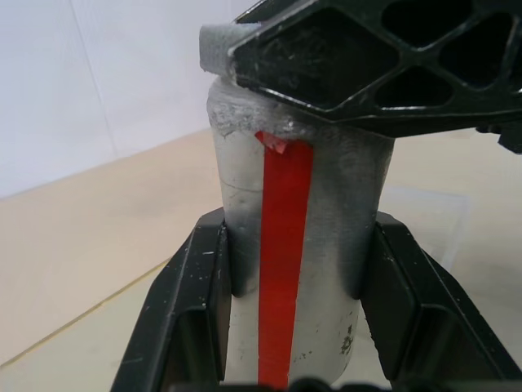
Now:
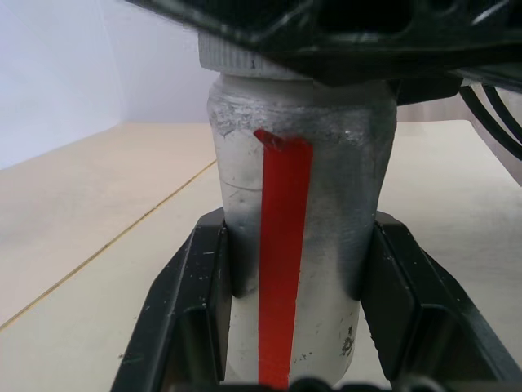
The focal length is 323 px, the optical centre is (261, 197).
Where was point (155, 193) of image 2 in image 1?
hidden
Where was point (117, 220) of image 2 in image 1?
hidden
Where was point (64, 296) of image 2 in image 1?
hidden
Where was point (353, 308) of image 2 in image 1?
on the gripper
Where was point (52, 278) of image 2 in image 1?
hidden
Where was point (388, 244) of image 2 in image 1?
on the gripper
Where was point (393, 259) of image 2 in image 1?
on the gripper
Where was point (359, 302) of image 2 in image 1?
on the gripper
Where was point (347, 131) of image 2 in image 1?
moved
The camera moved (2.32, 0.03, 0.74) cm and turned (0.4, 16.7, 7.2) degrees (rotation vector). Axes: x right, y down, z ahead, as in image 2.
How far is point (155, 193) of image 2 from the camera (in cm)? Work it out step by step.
In image 1: hidden, so can't triangulate
Estimated depth ≈ 38.3 cm
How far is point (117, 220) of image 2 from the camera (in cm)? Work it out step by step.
In image 1: hidden, so can't triangulate
Estimated depth ≈ 33.3 cm
